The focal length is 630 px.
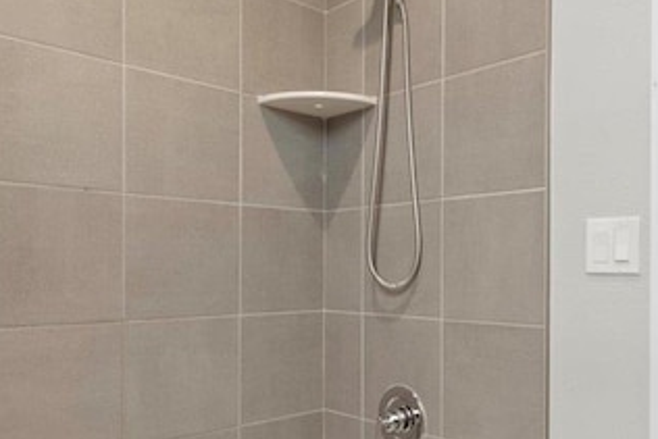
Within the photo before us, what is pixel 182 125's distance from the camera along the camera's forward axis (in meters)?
1.64

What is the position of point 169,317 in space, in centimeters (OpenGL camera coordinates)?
(-38, -25, -159)

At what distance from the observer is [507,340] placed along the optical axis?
1369mm

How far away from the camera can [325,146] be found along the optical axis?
1.93 m

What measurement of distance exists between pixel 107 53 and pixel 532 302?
3.61 ft

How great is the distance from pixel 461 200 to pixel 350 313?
0.50m

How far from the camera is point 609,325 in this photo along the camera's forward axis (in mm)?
1184

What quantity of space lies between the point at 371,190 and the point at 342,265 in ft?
0.80

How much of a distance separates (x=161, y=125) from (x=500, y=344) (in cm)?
95

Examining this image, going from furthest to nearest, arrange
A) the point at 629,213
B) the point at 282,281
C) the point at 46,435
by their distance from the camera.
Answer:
the point at 282,281 > the point at 46,435 > the point at 629,213

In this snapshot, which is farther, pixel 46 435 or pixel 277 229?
pixel 277 229

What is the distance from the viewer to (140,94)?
5.22ft

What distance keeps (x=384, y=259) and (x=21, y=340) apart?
847 millimetres

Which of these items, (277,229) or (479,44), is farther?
(277,229)

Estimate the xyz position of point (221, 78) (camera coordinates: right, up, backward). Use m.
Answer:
(-0.26, 0.35, -1.72)

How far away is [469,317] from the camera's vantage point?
1453mm

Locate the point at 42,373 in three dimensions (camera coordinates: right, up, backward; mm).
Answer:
(-596, -335, -1410)

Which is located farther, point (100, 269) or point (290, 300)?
point (290, 300)

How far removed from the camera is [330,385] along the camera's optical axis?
184cm

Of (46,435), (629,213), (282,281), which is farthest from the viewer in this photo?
(282,281)

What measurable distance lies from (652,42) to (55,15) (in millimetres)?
1228

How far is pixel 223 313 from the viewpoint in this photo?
168 cm

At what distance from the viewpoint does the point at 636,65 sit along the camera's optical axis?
47.3 inches
